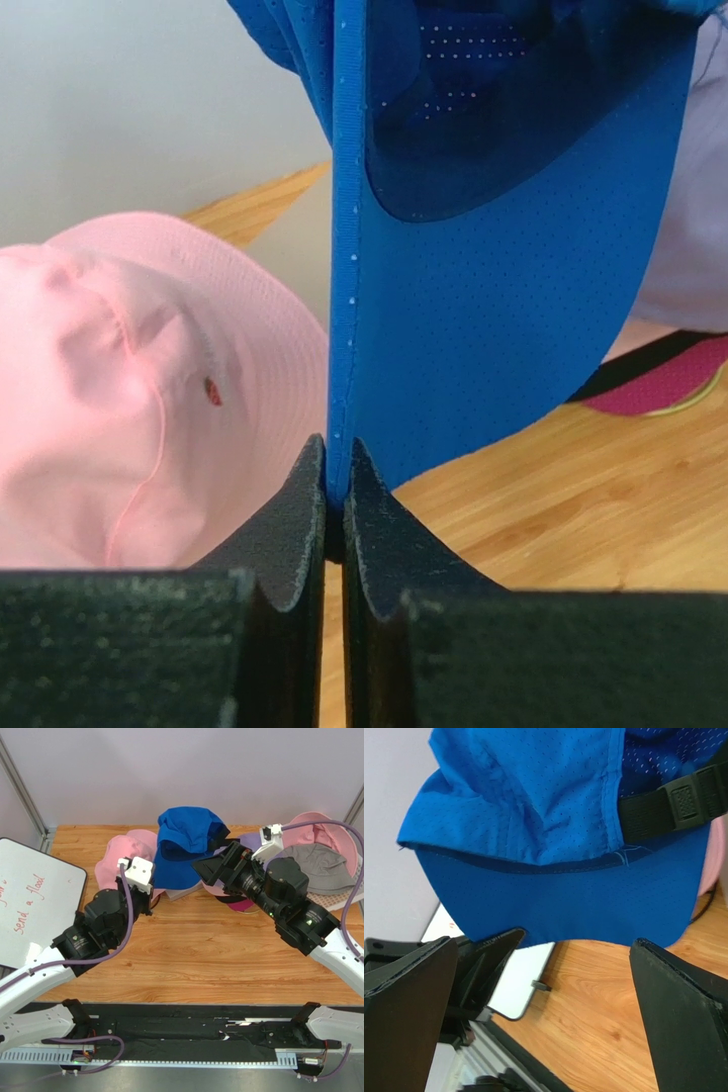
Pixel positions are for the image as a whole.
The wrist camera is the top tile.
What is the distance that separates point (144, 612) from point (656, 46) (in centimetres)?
22.4

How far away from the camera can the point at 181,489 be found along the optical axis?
0.963 feet

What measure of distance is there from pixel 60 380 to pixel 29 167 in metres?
0.398

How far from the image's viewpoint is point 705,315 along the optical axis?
36.5cm

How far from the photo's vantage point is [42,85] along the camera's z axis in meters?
0.521

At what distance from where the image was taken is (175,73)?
1.846 ft

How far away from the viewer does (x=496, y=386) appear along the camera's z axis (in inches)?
8.02

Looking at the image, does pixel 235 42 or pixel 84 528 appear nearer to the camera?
pixel 84 528

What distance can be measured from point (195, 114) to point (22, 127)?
147 mm

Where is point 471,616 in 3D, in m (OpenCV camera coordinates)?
(0.005, 0.013, 0.033)

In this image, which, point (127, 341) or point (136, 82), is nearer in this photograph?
point (127, 341)

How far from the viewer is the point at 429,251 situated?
0.179 m

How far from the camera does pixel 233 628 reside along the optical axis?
3.3 cm

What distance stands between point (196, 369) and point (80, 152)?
37.8cm

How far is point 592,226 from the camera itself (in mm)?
208

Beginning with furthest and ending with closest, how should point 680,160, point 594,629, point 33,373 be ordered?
point 680,160
point 33,373
point 594,629

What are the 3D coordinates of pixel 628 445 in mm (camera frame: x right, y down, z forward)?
(191, 59, 483)
